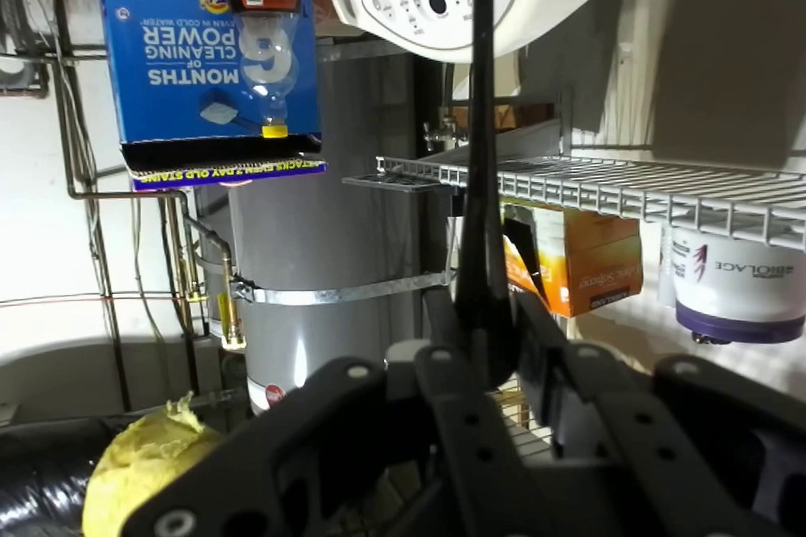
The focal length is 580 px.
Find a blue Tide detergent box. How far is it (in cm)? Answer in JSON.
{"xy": [185, 111], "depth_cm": 85.2}
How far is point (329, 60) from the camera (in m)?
1.267
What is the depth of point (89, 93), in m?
2.171
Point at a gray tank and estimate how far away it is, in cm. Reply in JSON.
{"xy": [329, 334], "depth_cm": 141.0}
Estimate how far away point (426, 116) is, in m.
1.471
